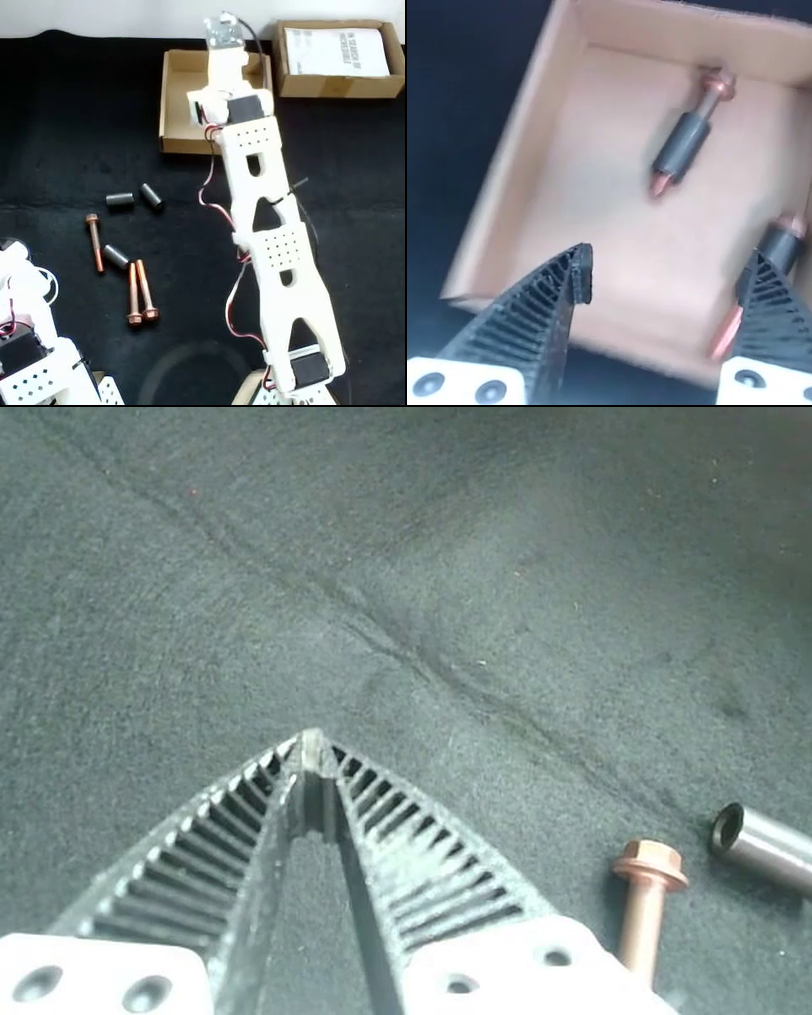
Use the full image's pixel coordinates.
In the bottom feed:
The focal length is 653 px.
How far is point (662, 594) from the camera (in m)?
0.26
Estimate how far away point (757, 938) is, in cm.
19.5
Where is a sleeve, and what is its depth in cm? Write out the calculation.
Location: (776, 853)
Edge pixels: (769, 882), (793, 829)
Size in the image = √((793 - 769)² + (882 - 829)²) = 58 px
True size ≈ 1.8 cm
Depth = focal length × true size / size in the image = 653 × 1.8 / 58 = 20.3 cm
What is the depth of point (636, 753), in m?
0.22
